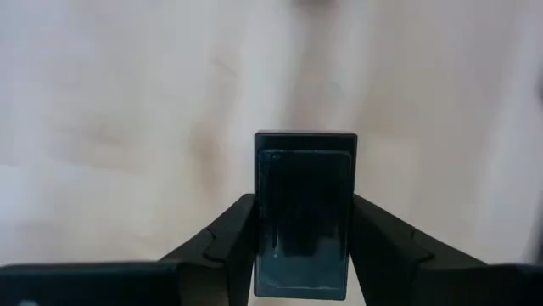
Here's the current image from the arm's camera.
The range from the camera to point x=409, y=150 is 17.9 cm.
In camera coordinates, point x=385, y=15 has a depth of 16.9 cm.
The z-distance from the camera to point x=182, y=87 is 18.3 cm.
Taking depth into account, point x=511, y=112 and point x=385, y=15 are 10.0 cm apart.
The camera sees point x=69, y=142 at a depth of 19.4 cm.
Point x=286, y=82 appears at a camera distance of 17.9 cm.
